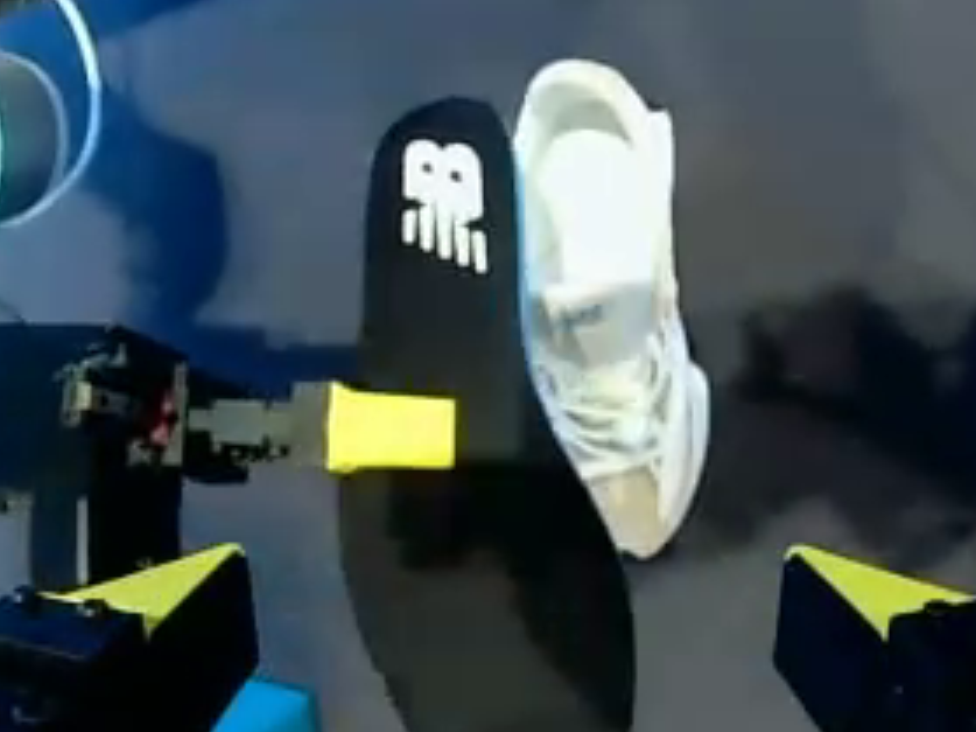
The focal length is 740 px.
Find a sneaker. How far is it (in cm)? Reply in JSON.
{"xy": [599, 295], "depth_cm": 30.7}
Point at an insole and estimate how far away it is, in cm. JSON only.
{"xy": [477, 474], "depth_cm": 22.6}
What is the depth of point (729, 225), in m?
0.461
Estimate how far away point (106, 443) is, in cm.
20.7
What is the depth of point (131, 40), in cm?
61.4
